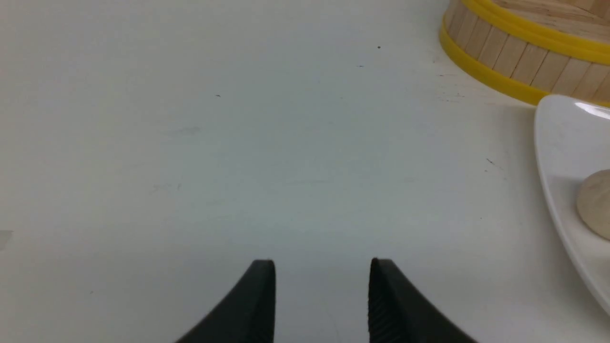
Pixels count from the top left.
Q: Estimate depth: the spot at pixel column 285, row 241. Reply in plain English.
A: The depth at the spot at pixel column 285, row 241 is 10.1 inches.
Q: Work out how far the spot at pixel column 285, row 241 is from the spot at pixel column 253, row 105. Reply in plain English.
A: The vector from the spot at pixel column 285, row 241 to the spot at pixel column 253, row 105 has a length of 5.3 inches.
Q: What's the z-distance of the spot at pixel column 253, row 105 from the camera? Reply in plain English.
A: From where the picture was taken, the spot at pixel column 253, row 105 is about 13.6 inches away.
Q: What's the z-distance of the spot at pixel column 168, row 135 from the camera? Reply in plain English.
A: Looking through the camera, the spot at pixel column 168, row 135 is about 12.2 inches away.
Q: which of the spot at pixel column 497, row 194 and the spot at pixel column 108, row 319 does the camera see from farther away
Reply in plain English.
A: In terms of distance to the camera, between the spot at pixel column 497, row 194 and the spot at pixel column 108, row 319 the larger belongs to the spot at pixel column 497, row 194.
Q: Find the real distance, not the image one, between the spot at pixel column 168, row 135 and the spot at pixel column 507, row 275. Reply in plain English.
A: distance from the spot at pixel column 168, row 135 to the spot at pixel column 507, row 275 is roughly 9.5 inches
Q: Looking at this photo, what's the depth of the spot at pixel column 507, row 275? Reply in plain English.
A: The range from the camera to the spot at pixel column 507, row 275 is 10.1 inches.
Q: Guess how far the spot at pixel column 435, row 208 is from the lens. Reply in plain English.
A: In camera coordinates, the spot at pixel column 435, row 208 has a depth of 11.4 inches.
